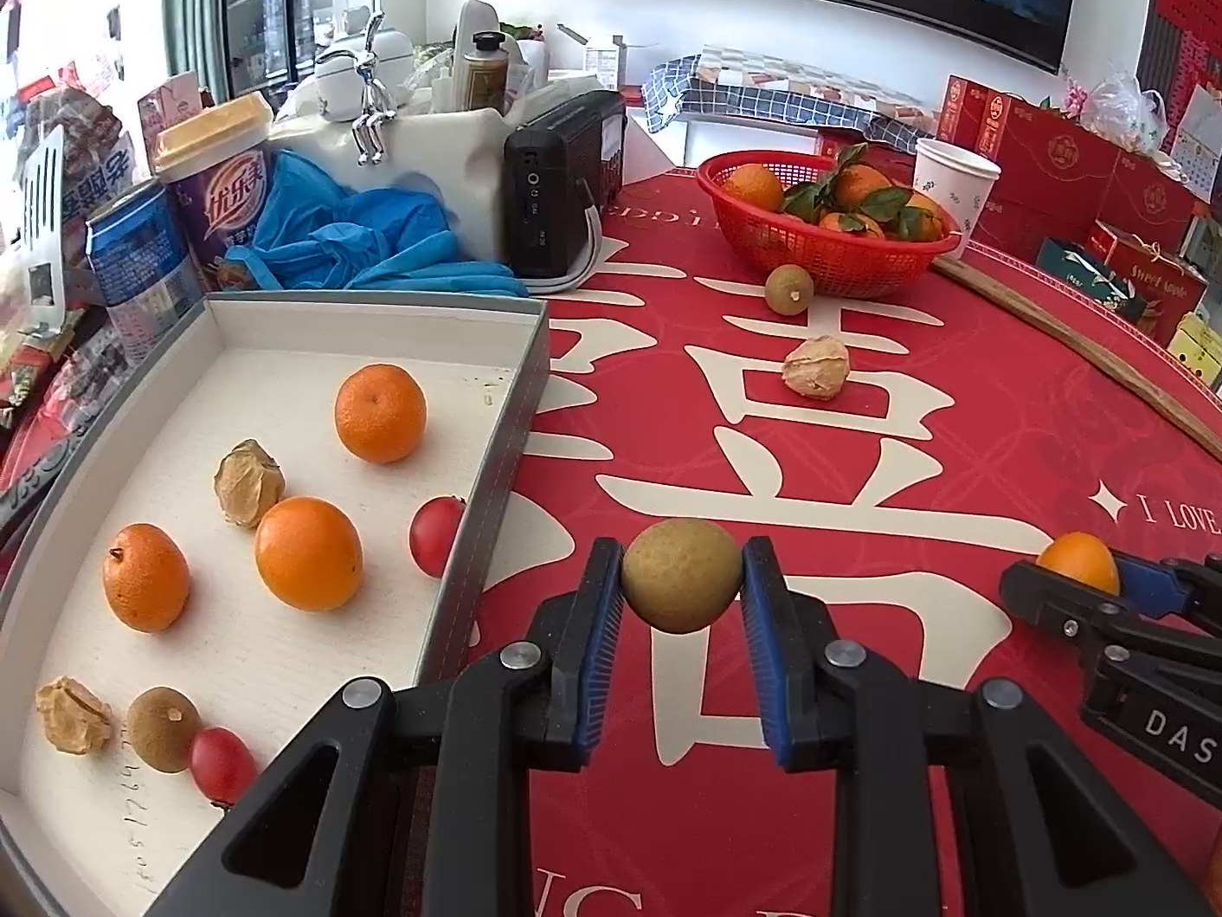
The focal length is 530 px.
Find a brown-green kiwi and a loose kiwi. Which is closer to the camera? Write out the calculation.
Brown-green kiwi: pixel (683, 571), depth ≈ 10.5 cm
Loose kiwi: pixel (787, 285), depth ≈ 26.1 cm
Compare the depths: 10.5 < 26.1
Closer: brown-green kiwi
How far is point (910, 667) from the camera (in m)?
0.140
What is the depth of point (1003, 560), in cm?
17.0
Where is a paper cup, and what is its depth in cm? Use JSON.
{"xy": [952, 184], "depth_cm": 32.7}
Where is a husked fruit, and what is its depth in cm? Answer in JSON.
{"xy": [816, 367], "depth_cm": 21.5}
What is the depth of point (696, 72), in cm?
125.0
